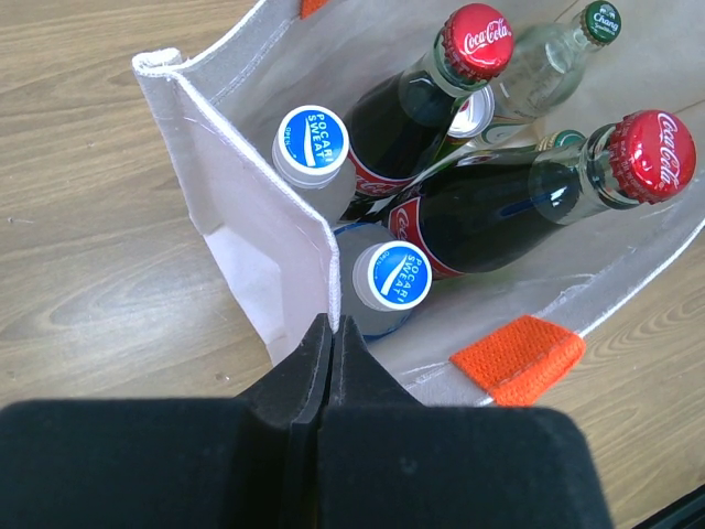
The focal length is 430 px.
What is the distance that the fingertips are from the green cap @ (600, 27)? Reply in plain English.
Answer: 0.263 m from the fingertips.
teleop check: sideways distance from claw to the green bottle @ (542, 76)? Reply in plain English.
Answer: Close to 0.141 m to the right.
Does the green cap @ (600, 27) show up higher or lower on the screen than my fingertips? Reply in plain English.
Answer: In the frame, the green cap @ (600, 27) appears higher than the fingertips.
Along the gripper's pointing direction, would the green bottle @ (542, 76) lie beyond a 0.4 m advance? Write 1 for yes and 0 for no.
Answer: 0
